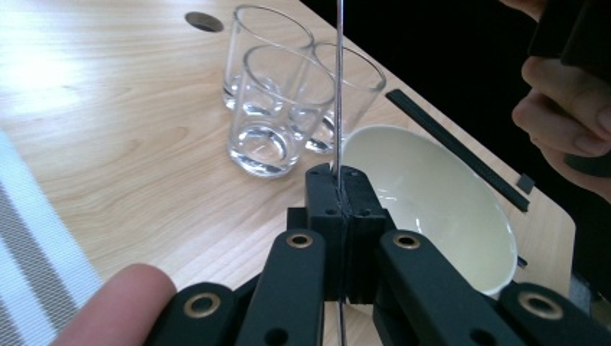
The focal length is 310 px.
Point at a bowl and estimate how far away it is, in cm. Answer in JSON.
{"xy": [440, 201], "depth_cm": 23.3}
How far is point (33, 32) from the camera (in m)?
0.278
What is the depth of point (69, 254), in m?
0.175
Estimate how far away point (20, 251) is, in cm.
16.7
